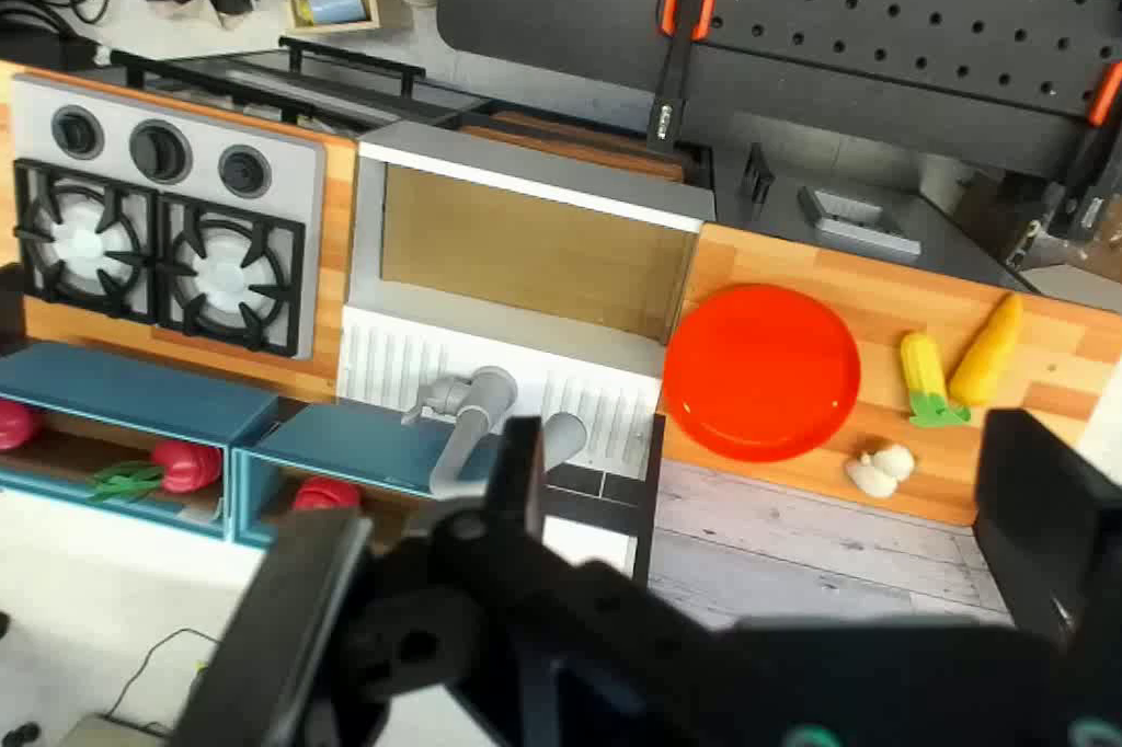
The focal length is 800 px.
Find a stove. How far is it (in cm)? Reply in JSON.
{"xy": [169, 197], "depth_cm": 75.3}
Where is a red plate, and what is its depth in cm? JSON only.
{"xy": [763, 351], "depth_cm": 74.4}
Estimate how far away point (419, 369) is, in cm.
81.9
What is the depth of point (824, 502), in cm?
78.1
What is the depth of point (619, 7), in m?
0.523
